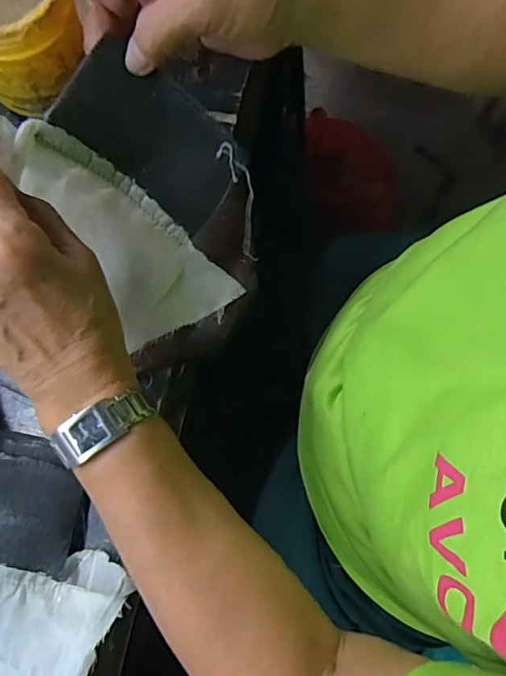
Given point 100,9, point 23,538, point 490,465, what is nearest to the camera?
point 490,465

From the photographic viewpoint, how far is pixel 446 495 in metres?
0.225

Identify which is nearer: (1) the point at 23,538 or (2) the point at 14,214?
(2) the point at 14,214

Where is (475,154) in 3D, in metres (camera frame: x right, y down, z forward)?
(0.477, -0.385, 1.093)

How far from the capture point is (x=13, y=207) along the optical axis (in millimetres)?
243

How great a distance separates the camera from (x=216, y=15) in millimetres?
270

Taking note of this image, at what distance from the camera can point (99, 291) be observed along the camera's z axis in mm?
271

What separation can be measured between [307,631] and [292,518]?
7.39 inches

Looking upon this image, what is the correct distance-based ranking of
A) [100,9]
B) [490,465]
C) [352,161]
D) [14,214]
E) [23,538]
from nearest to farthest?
[490,465], [14,214], [100,9], [23,538], [352,161]

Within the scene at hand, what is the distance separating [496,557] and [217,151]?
0.898ft

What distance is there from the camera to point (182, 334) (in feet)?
1.202

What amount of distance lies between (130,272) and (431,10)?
9.53 inches

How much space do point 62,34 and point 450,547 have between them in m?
0.416

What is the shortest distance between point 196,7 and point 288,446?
1.119 ft

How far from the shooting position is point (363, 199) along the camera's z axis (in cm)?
97.6

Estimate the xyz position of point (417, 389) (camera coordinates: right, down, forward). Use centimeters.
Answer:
(9.3, 3.0, 27.8)

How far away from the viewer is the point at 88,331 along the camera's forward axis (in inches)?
10.29

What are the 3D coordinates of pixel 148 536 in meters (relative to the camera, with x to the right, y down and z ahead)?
(-0.052, 0.100, 0.247)

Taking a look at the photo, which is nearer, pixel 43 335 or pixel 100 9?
pixel 43 335

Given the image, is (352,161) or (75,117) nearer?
(75,117)

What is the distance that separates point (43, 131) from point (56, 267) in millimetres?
95

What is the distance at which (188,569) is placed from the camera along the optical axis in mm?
240

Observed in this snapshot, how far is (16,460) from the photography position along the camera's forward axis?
1.150ft
